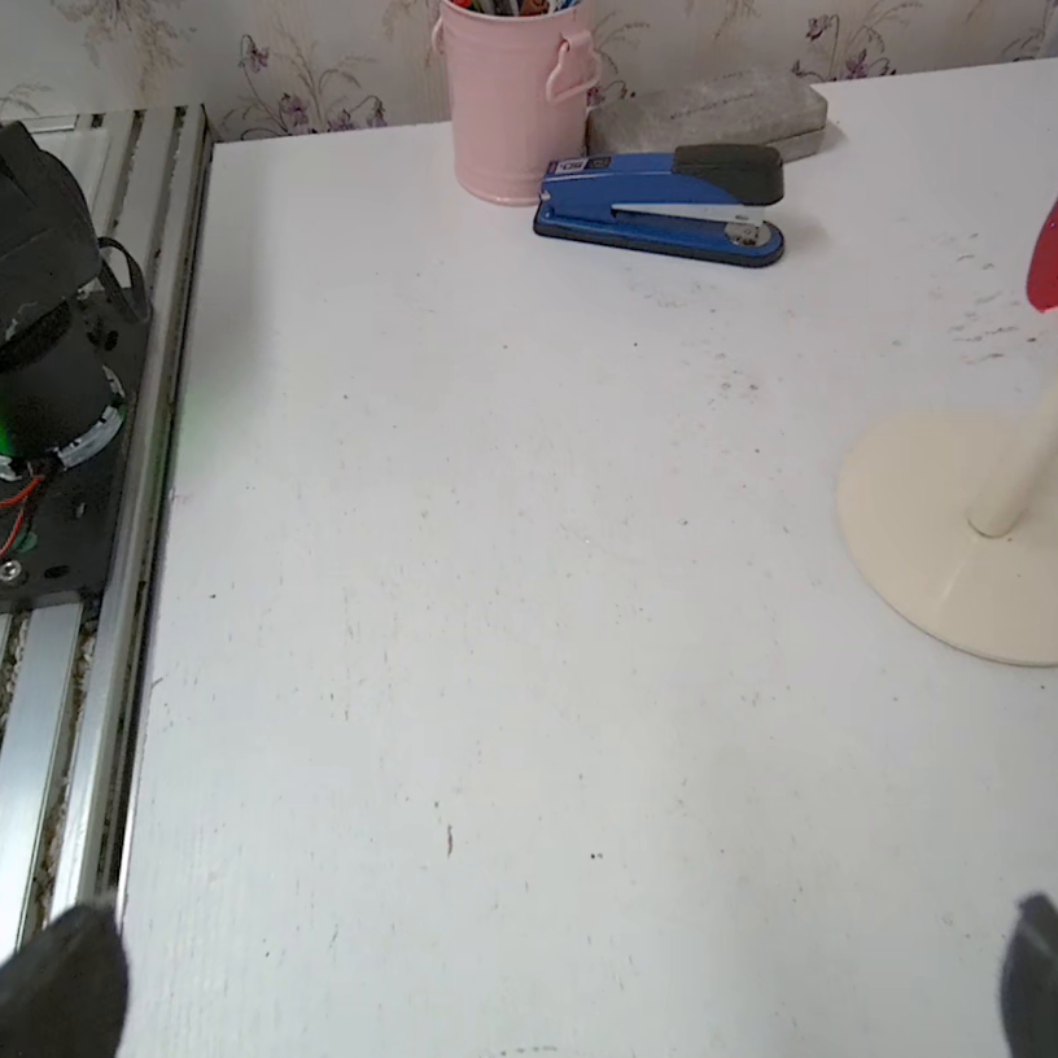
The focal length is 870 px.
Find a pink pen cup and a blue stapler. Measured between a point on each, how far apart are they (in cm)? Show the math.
Pink pen cup: at (524, 64), depth: about 51.2 cm
Blue stapler: at (680, 204), depth: about 53.5 cm
Gap across the image: about 11.8 cm
Depth gap = 53.5 - 51.2 = 2.3 cm
Total distance = sqrt(gap across the image^2 + depth gap^2) = sqrt(11.8^2 + 2.3^2) = 12.0 cm
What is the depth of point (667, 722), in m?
0.355
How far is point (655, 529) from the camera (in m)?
0.415
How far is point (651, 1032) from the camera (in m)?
0.287
